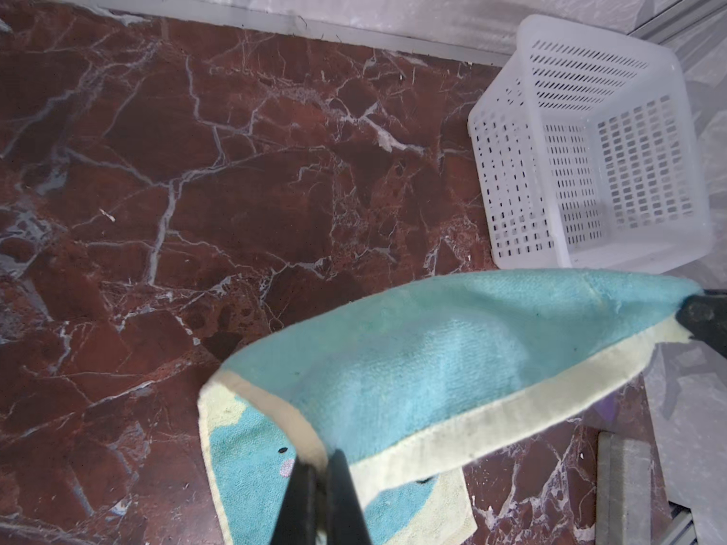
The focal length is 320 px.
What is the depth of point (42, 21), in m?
0.241
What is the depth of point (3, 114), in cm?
22.7
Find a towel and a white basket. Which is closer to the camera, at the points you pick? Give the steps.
Towel: at (439, 369), depth ≈ 13.1 cm
White basket: at (582, 136), depth ≈ 51.4 cm
Compare the depths: 13.1 < 51.4
Answer: towel
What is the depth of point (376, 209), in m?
0.348
